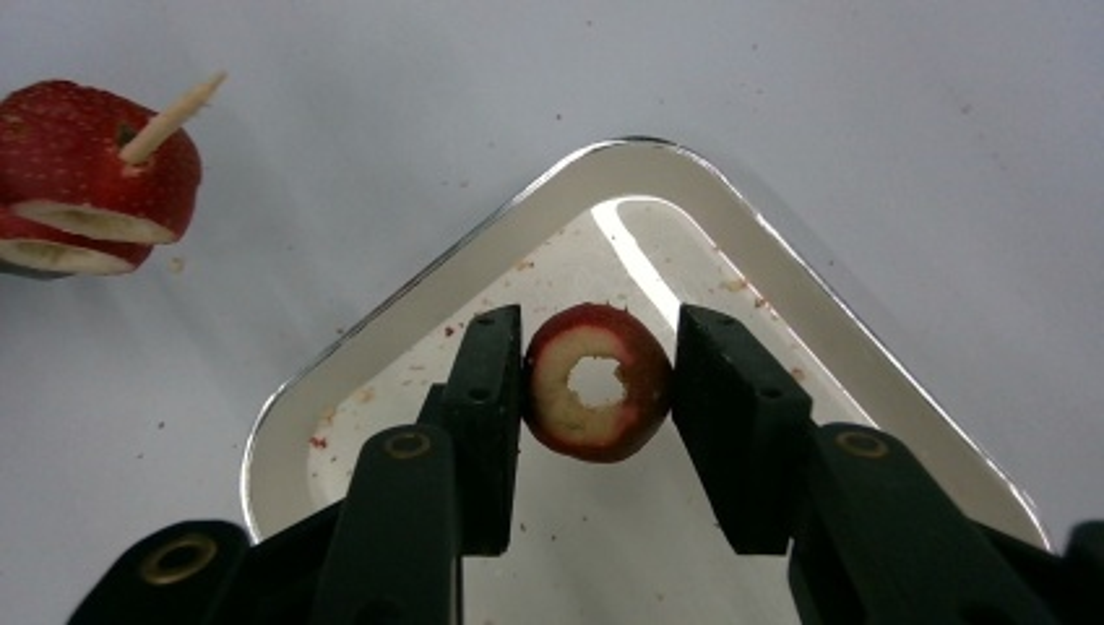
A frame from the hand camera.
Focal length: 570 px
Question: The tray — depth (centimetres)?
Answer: The camera depth at the tray is 15.8 cm.

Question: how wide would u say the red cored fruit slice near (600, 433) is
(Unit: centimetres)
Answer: Measured across, the red cored fruit slice near (600, 433) comes to 2.1 cm.

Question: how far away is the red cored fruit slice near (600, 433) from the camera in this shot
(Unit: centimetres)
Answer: Seen from the camera, the red cored fruit slice near (600, 433) lies at a depth of 8.4 cm.

